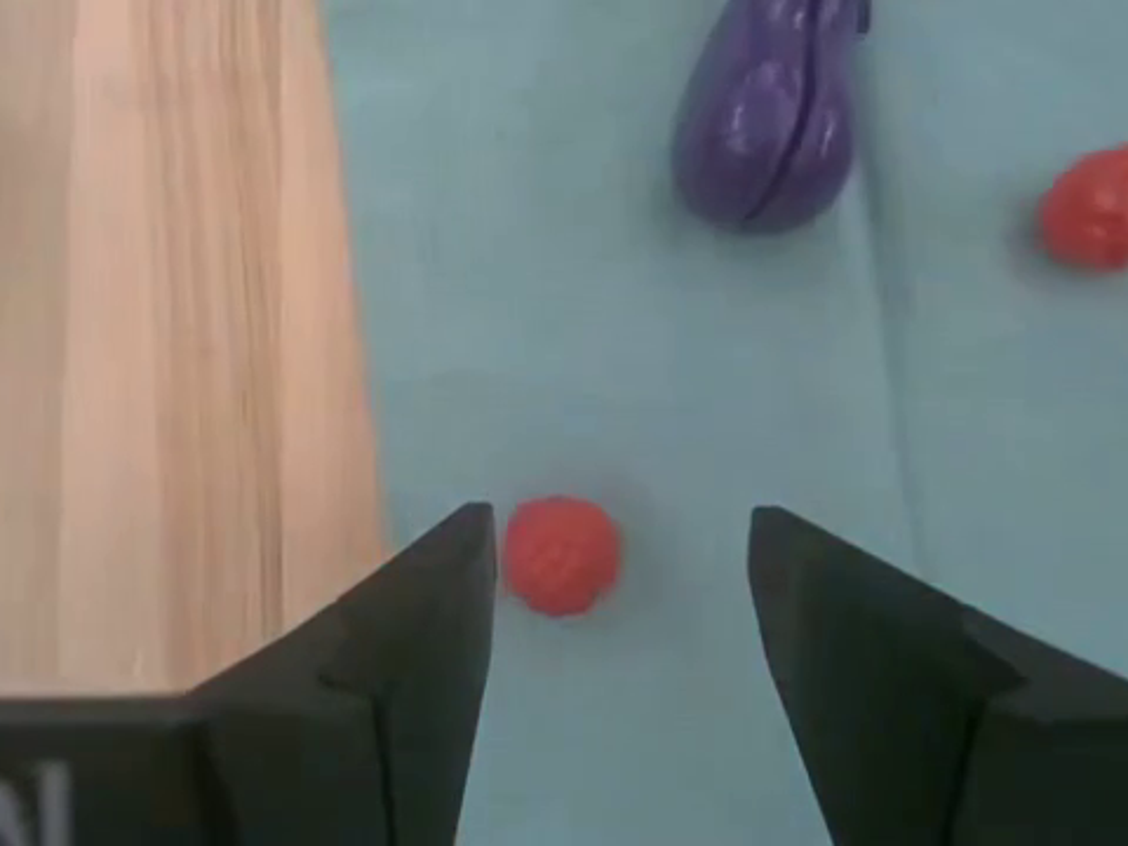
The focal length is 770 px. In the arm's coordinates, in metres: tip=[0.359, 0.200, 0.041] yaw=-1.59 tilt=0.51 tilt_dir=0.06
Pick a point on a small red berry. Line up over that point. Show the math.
Small red berry: at (560, 555)
Where the gripper would land: (628, 545)
Gap right in the picture ≈ -0.012 m
Gap up in the picture ≈ -0.002 m
Picture right, in the arm's axes = (cos(yaw), sin(yaw)) = (cos(-1.59), sin(-1.59)) = (-0.019, -1.000)
Picture up, in the arm's axes = (-sin(yaw), cos(yaw)) = (1.000, -0.019)
Move = gap right * picture right + gap up * picture up = -0.012 * (-0.019, -1.000) + (-0.002) * (1.000, -0.019) = (-0.002, 0.012) m
New position = tip + move = (0.359, 0.200) + (-0.002, 0.012) = (0.357, 0.212) m
Distance to move = sqrt((-0.002)^2 + 0.012^2) = 0.012 m
Lined up before moving (within 0.02 m)? 0.012 < 0.02, so yes
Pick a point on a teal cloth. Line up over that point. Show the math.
Teal cloth: at (1035, 471)
Where the gripper would land: (628, 545)
Gap right in the picture ≈ 0.084 m
Gap up in the picture ≈ 0.015 m
Picture right, in the arm's axes = (cos(yaw), sin(yaw)) = (cos(-1.59), sin(-1.59)) = (-0.019, -1.000)
Picture up, in the arm's axes = (-sin(yaw), cos(yaw)) = (1.000, -0.019)
Move = gap right * picture right + gap up * picture up = 0.084 * (-0.019, -1.000) + 0.015 * (1.000, -0.019) = (0.013, -0.084) m
New position = tip + move = (0.359, 0.200) + (0.013, -0.084) = (0.372, 0.116) m
Distance to move = sqrt(0.013^2 + (-0.084)^2) = 0.085 m
Lined up before moving (within 0.02 m)? 0.085 >= 0.02, so no
